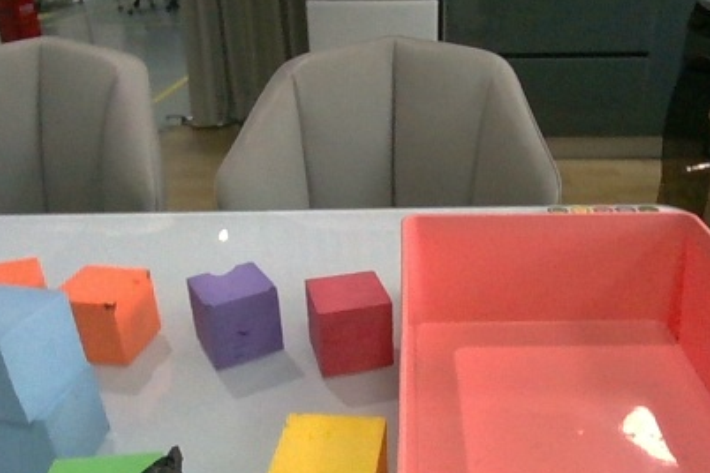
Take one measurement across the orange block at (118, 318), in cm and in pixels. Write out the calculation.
Physical span ≈ 8.4 cm
Opposite edges: (100, 267), (133, 358)
Span in the image = √((133 - 100)² + (358 - 267)²) = 97 px
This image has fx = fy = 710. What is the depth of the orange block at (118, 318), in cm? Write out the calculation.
Distance = focal length × physical span / span in the image = 710 × 8.4 / 97 = 61.5 cm
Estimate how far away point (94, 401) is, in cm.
48.8
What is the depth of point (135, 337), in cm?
59.6
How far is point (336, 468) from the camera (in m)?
0.386
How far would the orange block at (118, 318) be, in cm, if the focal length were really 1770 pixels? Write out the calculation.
Distance = focal length × physical span / span in the image = 1770 × 8.4 / 97 = 153.3 cm
